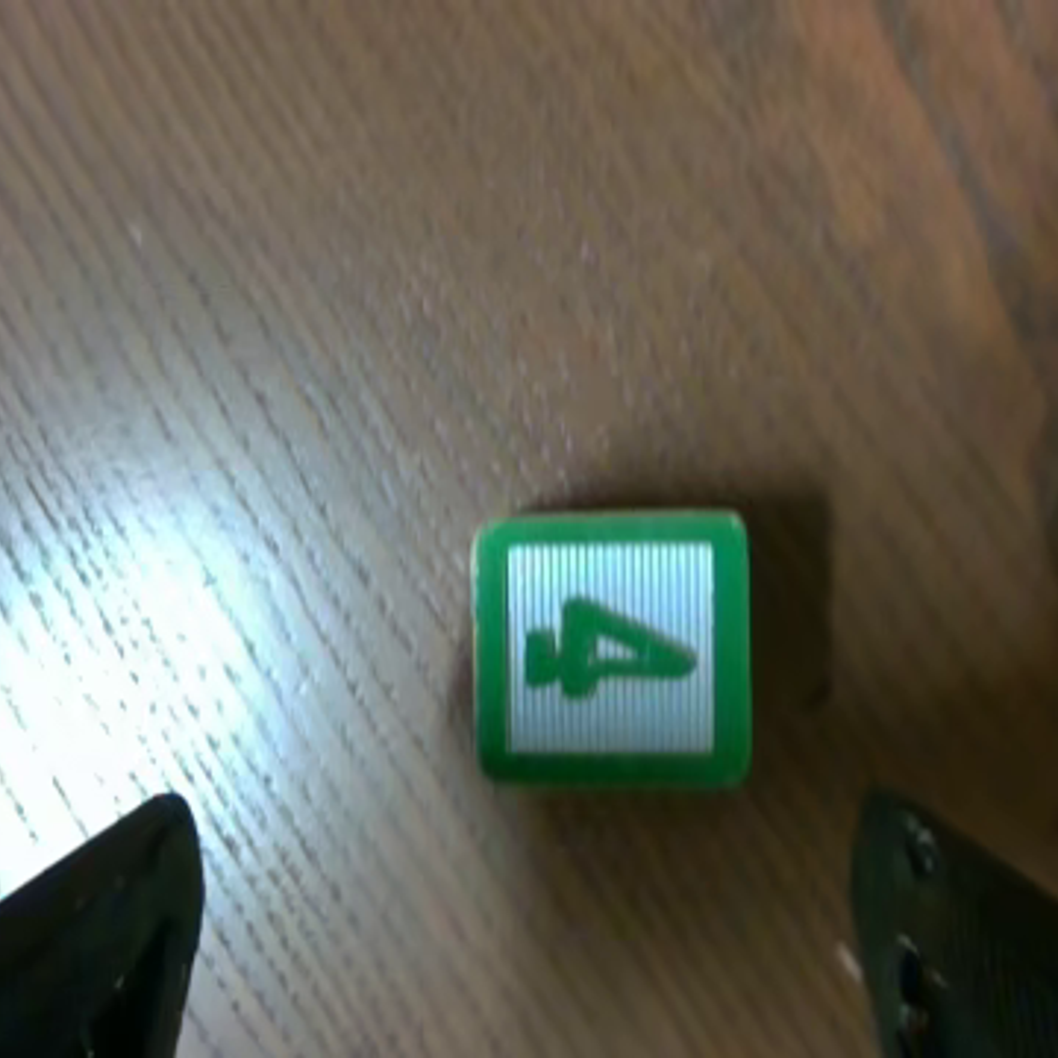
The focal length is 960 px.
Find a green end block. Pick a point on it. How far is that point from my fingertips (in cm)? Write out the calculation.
Where the fingertips would meet: pixel (506, 875), depth ~ 9.5 cm
Green end block: pixel (612, 592), depth ~ 10.3 cm
Forward = object depth - fingertip depth = 10.3 - 9.5 = 0.8 cm
Right of the fingertips ~ 1.1 cm
Down from the fingertips ~ -2.8 cm
Straight-line distance = sqrt(forward**2 + right**2 + down**2) = sqrt(0.8**2 + 1.1**2 + (-2.8)**2) = 3.1 cm
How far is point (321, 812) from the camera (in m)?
0.14
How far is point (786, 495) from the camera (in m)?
0.13
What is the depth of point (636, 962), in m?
0.13
